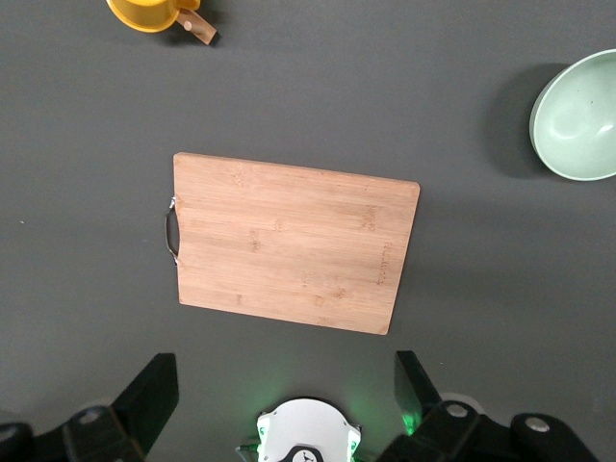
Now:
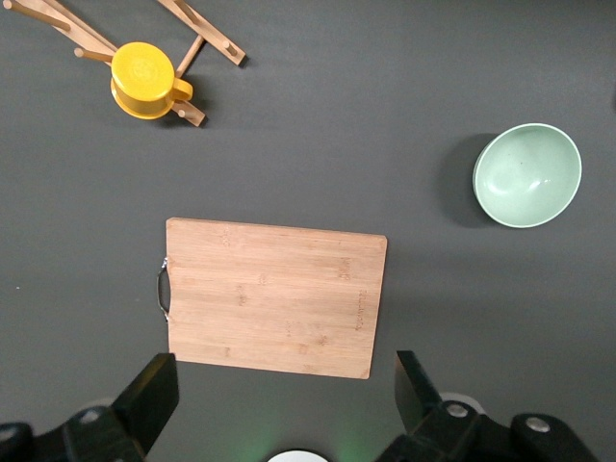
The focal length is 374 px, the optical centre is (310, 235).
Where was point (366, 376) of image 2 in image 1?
[384, 332]
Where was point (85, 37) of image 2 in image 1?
out of view
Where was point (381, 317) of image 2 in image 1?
[406, 272]
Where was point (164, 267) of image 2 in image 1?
[172, 207]
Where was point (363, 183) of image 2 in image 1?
[397, 120]
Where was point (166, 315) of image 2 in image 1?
[176, 258]
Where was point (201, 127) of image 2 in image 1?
[212, 46]
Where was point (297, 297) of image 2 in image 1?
[316, 247]
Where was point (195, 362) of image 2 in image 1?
[206, 307]
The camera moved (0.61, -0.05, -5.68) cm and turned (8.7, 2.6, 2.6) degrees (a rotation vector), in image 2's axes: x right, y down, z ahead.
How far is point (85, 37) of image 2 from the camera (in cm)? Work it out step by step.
Match in image 1: out of view, so can't triangulate
Depth ≈ 49.6 cm
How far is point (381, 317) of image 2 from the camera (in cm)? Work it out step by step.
Match in image 1: (406, 272)
Lens distortion: small
Without the rotation = (406, 272) rotated by (-8.7, -2.6, -2.6) degrees = (393, 326)
Disparity in x = 393 - 381 = 12 px
Pixels from centre = 393 - 310 = 83 px
Depth = (focal length × move right - pixels from centre × move ahead) / disparity = (374 × 0.61 - 83 × (-5.68)) / 12 = (228.14 - (-471.44)) / 12 = 699.58 / 12 = 58.3 cm
